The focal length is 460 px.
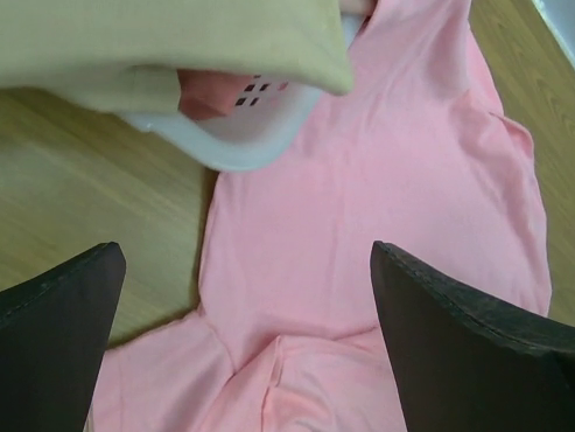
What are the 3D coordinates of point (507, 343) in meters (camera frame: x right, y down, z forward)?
(0.034, 0.020, 0.073)

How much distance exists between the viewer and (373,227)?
40.8 cm

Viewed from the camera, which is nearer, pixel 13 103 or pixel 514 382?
pixel 514 382

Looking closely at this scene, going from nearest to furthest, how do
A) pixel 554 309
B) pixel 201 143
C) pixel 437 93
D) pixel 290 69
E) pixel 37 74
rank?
pixel 37 74
pixel 290 69
pixel 201 143
pixel 437 93
pixel 554 309

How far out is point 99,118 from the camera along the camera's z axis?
11.00 inches

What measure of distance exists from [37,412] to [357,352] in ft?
1.113

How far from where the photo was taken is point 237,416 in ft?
1.129

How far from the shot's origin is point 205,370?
1.077ft

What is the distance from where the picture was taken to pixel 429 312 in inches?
4.09

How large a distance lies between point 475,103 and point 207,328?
35.2cm

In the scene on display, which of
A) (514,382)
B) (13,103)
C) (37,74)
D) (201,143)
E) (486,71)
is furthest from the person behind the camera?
(486,71)

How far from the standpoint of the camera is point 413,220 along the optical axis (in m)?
0.434

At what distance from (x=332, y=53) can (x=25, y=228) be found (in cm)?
20.2

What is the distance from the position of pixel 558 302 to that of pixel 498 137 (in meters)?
0.235

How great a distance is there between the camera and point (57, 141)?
267mm

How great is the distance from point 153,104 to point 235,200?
0.158m

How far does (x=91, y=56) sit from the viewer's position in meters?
0.138

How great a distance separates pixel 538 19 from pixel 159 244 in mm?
501

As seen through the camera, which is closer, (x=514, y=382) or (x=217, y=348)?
(x=514, y=382)

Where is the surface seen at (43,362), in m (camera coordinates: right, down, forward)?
(-0.053, 0.032, 0.097)

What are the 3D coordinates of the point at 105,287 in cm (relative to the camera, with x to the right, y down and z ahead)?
(-5.4, 2.1, 13.4)

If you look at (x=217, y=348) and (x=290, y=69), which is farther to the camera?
(x=217, y=348)

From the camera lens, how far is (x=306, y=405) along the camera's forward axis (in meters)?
0.378
